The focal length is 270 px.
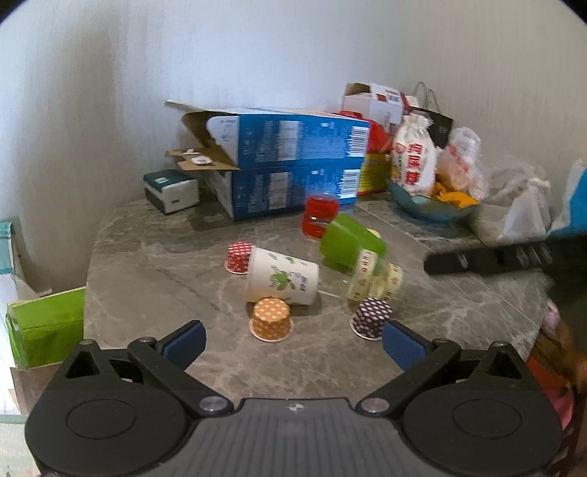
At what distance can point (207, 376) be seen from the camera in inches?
9.35

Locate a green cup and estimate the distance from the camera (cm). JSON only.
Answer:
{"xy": [348, 244], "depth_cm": 36.8}

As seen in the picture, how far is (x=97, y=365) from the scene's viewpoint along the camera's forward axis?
6.6 cm

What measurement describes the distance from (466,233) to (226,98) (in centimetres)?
66.6

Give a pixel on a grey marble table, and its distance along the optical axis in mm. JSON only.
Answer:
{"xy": [146, 264], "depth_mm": 374}

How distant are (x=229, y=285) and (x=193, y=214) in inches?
9.50

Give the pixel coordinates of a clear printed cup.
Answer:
(374, 281)

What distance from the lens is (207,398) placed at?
61 mm

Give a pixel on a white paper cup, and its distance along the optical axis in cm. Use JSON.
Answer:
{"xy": [282, 277], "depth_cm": 29.5}

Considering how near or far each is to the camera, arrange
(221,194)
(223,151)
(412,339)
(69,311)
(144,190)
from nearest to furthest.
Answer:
(412,339) < (69,311) < (223,151) < (221,194) < (144,190)

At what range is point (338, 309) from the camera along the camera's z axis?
1.082 feet

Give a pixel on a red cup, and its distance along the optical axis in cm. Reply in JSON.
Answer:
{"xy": [319, 217], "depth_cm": 44.9}

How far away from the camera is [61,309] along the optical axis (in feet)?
1.00

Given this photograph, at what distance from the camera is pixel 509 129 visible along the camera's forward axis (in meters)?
0.60

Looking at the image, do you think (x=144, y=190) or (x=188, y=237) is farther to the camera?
(x=144, y=190)

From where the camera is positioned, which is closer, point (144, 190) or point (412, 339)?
point (412, 339)

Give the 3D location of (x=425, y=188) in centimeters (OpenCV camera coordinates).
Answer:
(28.0, -15.3, 51.8)

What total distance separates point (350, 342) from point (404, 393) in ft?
0.76

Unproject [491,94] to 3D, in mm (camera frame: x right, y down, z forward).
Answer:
(667, -559, 608)

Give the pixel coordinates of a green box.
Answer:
(44, 327)

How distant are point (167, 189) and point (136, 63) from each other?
326mm

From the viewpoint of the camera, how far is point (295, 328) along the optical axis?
29.9 cm

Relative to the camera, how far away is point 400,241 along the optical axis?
486 millimetres
